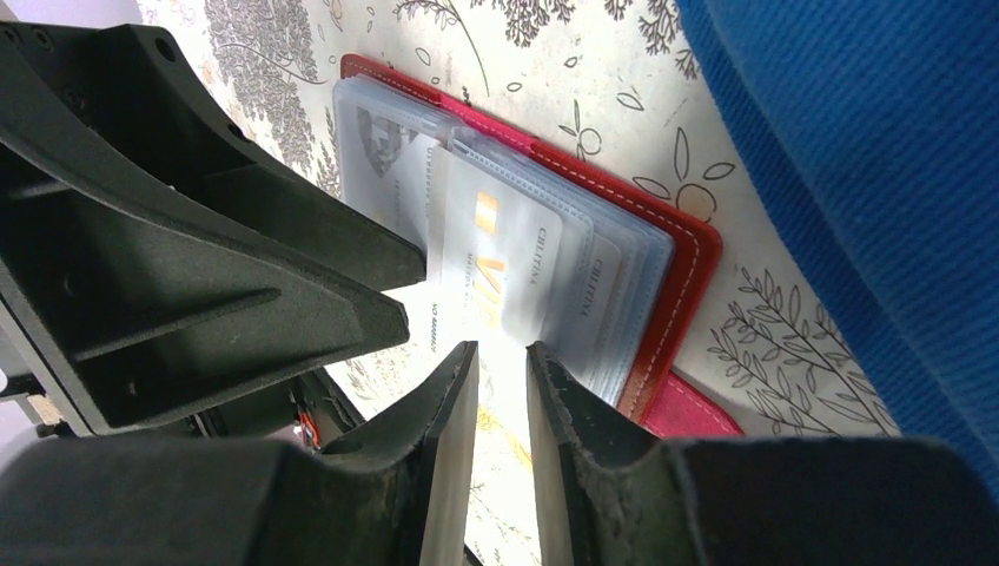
**Should the operator aim the camera further left or right to frame the blue cloth @ (854, 83) in the middle?**
Right.

**From the middle of the image, which direction, left or right, should a sideways sweep go so that it reaches the border having never met the blue cloth @ (854, 83)?**
Left.

